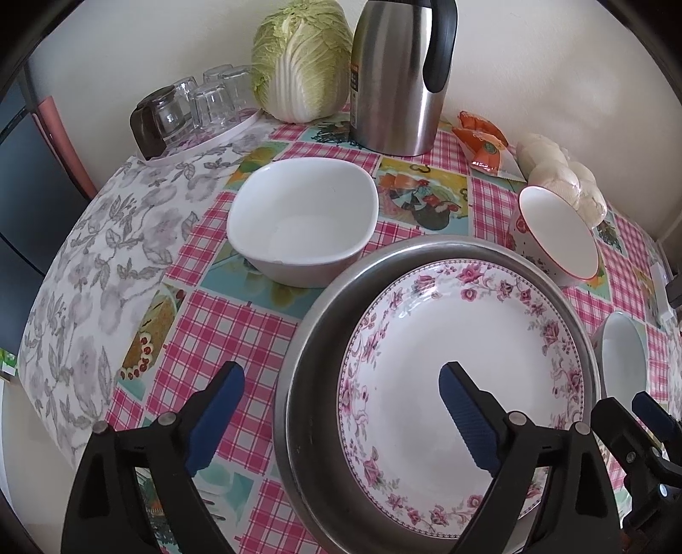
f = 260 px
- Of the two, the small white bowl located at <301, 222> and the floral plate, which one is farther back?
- The small white bowl
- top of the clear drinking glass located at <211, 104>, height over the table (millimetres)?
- 93 millimeters
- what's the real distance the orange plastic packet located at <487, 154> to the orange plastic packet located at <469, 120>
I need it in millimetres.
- 93 millimeters
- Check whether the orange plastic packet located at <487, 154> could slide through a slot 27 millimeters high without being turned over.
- No
